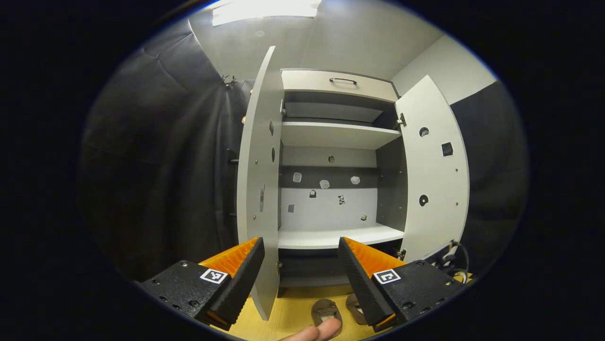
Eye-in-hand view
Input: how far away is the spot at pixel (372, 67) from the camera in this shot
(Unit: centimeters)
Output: 141.5 centimeters
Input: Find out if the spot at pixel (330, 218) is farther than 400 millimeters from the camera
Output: yes
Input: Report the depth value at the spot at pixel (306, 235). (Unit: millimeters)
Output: 558 millimeters
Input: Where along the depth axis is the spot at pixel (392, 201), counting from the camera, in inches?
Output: 22.6 inches
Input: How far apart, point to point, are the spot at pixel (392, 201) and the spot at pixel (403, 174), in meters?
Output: 0.154 meters
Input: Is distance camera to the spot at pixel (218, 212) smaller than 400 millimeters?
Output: no
